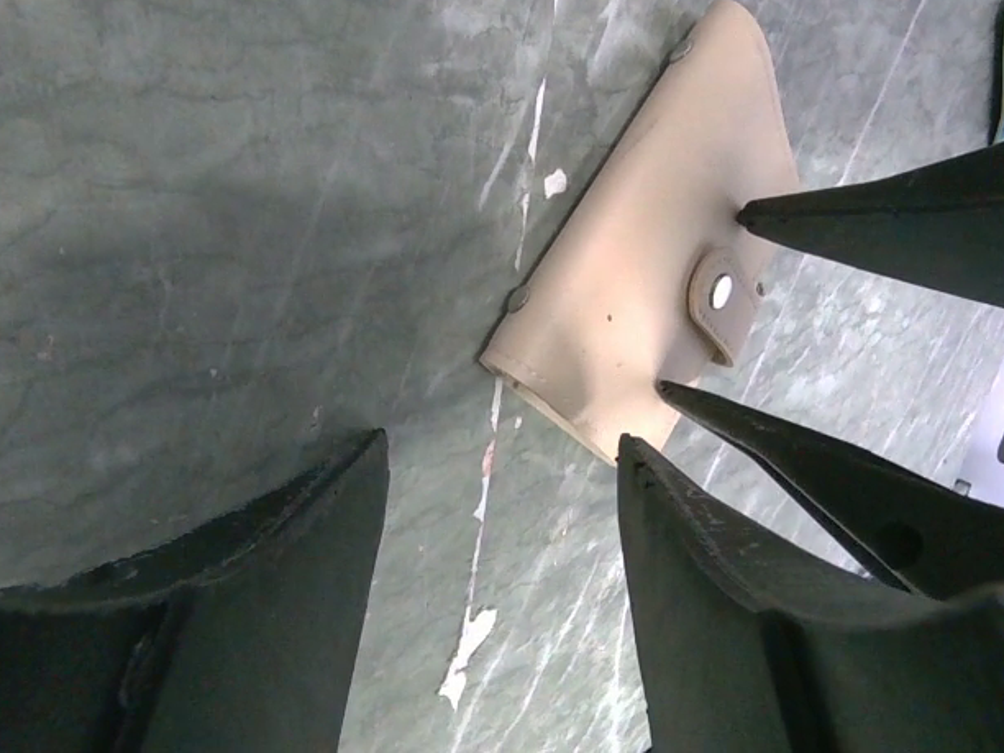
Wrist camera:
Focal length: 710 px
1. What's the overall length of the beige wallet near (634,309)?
Looks like 4.1 inches.
